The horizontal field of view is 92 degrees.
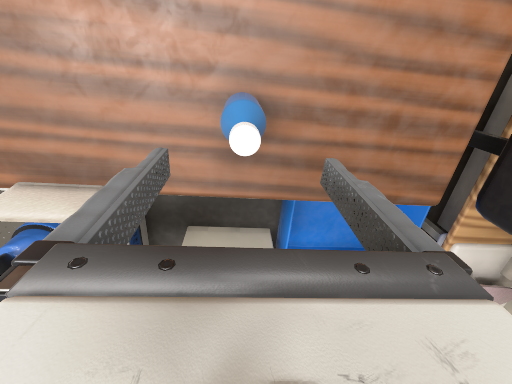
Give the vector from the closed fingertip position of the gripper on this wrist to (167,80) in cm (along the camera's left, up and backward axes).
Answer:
(12.9, 15.0, -17.0)

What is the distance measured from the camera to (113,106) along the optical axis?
389 mm

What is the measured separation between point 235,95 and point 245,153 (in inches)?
5.92

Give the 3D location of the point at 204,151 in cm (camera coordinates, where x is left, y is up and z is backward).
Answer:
(9.1, 7.1, -43.2)

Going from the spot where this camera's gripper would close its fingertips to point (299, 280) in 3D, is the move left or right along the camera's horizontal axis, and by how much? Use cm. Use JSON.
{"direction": "right", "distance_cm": 1.9}

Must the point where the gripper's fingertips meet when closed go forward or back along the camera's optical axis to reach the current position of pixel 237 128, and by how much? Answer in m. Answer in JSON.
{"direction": "forward", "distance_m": 0.032}

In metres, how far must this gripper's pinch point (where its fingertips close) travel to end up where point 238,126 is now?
0.054

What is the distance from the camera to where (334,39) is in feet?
1.201

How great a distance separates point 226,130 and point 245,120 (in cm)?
3.5

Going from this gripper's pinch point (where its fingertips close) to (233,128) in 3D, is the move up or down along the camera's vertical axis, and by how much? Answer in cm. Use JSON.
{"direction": "up", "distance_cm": 4.3}

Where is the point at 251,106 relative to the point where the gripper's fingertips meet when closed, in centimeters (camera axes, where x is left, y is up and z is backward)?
(-0.1, 8.2, -8.9)

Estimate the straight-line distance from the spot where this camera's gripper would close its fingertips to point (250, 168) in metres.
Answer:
0.246

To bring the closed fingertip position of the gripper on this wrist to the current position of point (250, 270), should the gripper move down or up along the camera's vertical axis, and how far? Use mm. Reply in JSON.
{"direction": "down", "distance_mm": 44}

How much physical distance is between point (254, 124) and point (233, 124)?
2.3cm

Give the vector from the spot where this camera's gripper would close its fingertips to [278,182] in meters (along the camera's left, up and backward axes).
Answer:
(-0.050, -0.003, -0.262)

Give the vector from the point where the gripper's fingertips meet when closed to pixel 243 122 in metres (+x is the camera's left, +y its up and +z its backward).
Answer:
(0.006, 0.049, -0.041)

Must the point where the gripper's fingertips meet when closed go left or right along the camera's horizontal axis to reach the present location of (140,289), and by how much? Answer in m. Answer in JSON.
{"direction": "left", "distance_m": 0.023}

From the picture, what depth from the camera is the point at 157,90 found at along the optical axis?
0.382 meters

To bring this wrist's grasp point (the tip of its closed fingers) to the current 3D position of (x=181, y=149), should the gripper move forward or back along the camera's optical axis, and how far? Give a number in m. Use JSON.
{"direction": "forward", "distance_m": 0.220}

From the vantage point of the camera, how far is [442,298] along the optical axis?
68 mm
